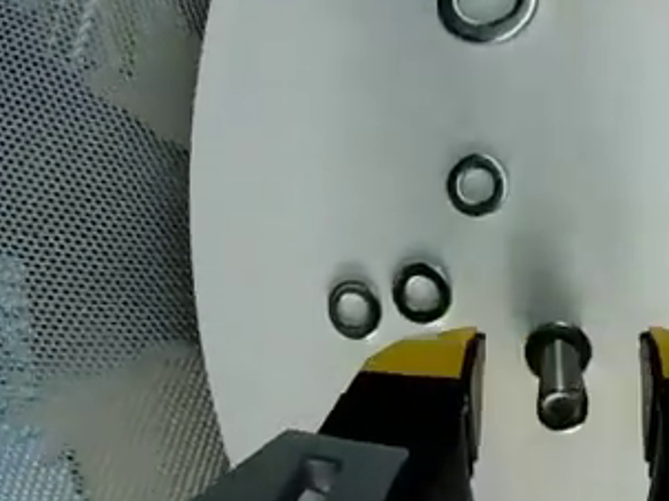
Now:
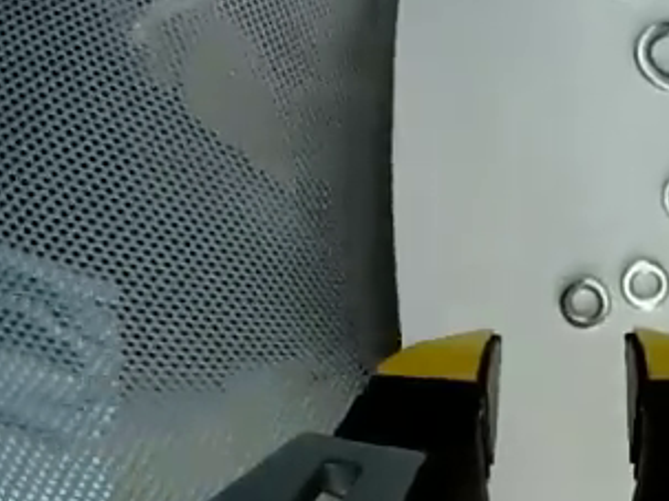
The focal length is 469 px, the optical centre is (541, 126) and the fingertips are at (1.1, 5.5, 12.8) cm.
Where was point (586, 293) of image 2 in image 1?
[353, 295]
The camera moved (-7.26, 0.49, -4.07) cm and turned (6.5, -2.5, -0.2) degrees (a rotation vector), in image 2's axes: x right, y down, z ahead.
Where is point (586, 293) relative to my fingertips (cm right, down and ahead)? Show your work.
In image 1: (353, 295)
Lens distortion: too large to triangulate
Estimated depth ≈ 17.4 cm
Right of the camera ≈ 1.8 cm
Down from the camera ≈ 6.5 cm
Offset = (right, down, depth) - fingertips = (1.8, 6.5, 17.4) - (1.1, 5.5, 12.8) = (0.7, 1.0, 4.6) cm
Is that point where the fingertips would close? no
